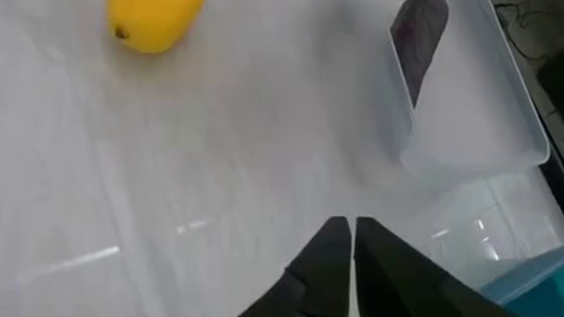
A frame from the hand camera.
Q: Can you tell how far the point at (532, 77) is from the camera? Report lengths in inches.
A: 85.7 in
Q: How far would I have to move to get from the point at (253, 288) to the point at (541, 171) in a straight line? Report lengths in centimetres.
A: 31.3 cm
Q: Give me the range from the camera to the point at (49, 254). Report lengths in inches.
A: 7.8 in
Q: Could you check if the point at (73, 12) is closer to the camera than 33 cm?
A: yes
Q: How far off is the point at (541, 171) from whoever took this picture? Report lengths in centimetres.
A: 39.4 cm
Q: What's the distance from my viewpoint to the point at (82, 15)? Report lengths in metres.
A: 0.249 m
